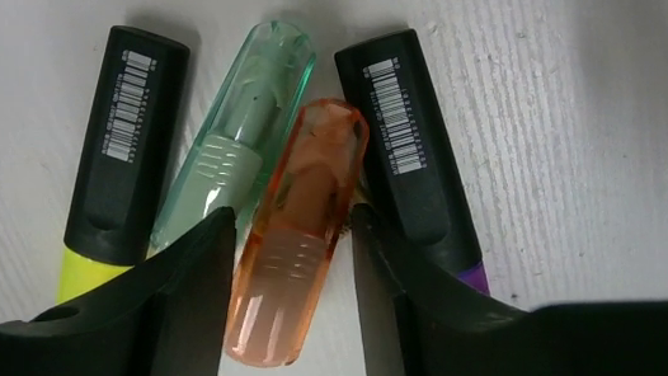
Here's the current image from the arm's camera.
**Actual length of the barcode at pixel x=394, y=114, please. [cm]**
~3.2 centimeters.

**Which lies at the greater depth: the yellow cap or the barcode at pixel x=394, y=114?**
The yellow cap.

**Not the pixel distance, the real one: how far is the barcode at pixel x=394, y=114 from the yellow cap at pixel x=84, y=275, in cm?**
~11.1 centimeters.

